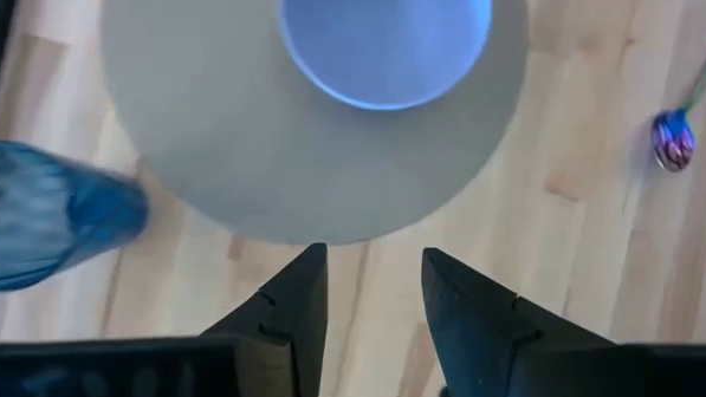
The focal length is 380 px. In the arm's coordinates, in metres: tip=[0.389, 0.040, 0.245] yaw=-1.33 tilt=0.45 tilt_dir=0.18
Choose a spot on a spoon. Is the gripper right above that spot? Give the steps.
Spoon: at (674, 141)
Spot straight below the gripper: (349, 243)
Gap right in the image ~ 0.281 m
Gap up in the image ~ 0.088 m
Image right, in the arm's axes = (cos(yaw), sin(yaw)) = (cos(-1.33), sin(-1.33)) = (0.238, -0.971)
Image up, in the arm's axes = (-sin(yaw), cos(yaw)) = (0.971, 0.238)
Move = gap right * image right + gap up * image up = 0.281 * (0.238, -0.971) + 0.088 * (0.971, 0.238) = (0.152, -0.252) m
Goal = tip + move = (0.389, 0.040) + (0.152, -0.252) = (0.541, -0.212) m
Length of the move = sqrt(0.152**2 + (-0.252)**2) = 0.294 m
Lined up (within 0.02 m)? 0.294 >= 0.02, so no
